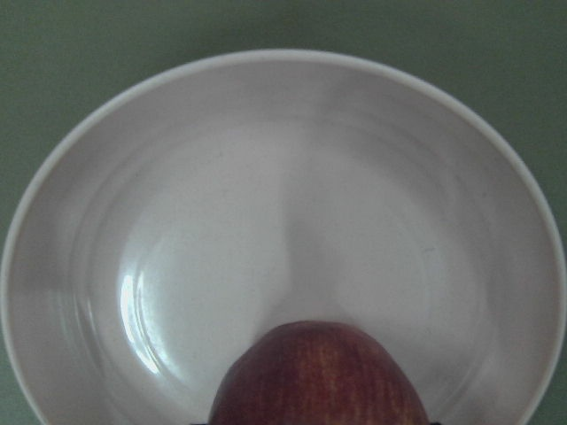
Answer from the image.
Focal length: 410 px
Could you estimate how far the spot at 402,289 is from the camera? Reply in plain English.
From where the picture was taken, the spot at 402,289 is about 165 mm away.

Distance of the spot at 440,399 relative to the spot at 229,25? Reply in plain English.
Measured point to point, the spot at 229,25 and the spot at 440,399 are 169 mm apart.

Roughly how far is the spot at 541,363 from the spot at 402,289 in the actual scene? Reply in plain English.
The spot at 402,289 lies at a distance from the spot at 541,363 of about 55 mm.

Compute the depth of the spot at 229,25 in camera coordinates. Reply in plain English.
Seen from the camera, the spot at 229,25 lies at a depth of 141 mm.

